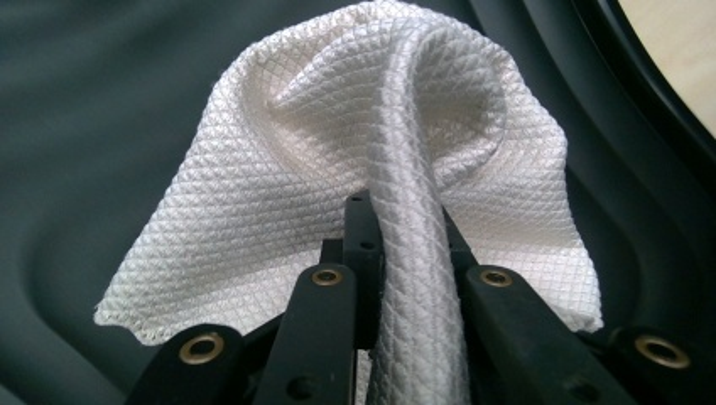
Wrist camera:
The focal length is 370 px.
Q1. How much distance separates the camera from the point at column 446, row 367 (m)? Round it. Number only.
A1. 0.07

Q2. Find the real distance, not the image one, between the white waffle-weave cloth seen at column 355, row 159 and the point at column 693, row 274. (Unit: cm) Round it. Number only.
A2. 25

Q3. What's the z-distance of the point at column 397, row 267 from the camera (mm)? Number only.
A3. 77

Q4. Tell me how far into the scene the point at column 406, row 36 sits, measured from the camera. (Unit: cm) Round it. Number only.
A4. 10

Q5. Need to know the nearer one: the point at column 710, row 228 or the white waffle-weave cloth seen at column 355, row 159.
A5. white waffle-weave cloth seen at column 355, row 159

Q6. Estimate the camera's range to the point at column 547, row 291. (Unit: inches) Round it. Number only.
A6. 6

